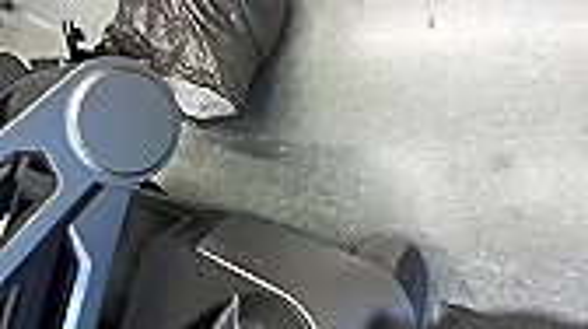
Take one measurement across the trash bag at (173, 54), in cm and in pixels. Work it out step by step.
Real size: about 24.6 cm
Edge pixels: (117, 54), (267, 54)
Apparent size = 267 - 117 = 150 px
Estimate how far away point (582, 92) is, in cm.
35.1
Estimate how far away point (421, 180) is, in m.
0.44
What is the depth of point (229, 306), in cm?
11.5
